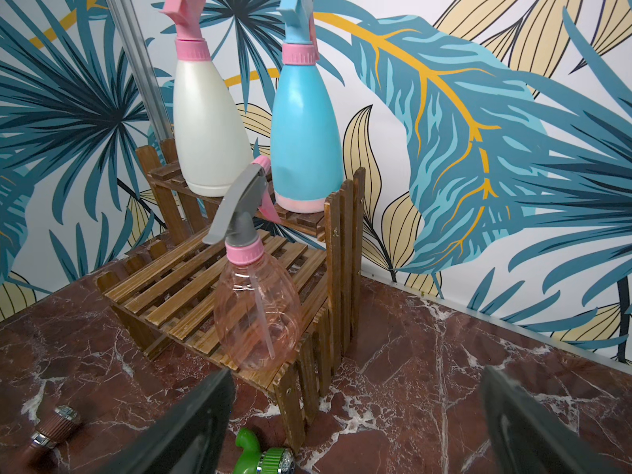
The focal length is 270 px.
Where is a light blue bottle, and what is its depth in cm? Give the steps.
Location: (305, 142)
Edges: (272, 108), (331, 103)
Size in pixels = sqrt((331 - 272)**2 + (108 - 103)**2) = 59 px
Physical size ~ 5.9 cm
Depth = focal length * physical size / size in pixels = 270 * 5.9 / 59 = 27.0 cm
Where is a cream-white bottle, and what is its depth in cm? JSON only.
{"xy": [213, 147], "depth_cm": 29.8}
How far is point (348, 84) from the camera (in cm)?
47.4
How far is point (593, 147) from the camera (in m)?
0.375
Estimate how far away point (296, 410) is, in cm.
31.2
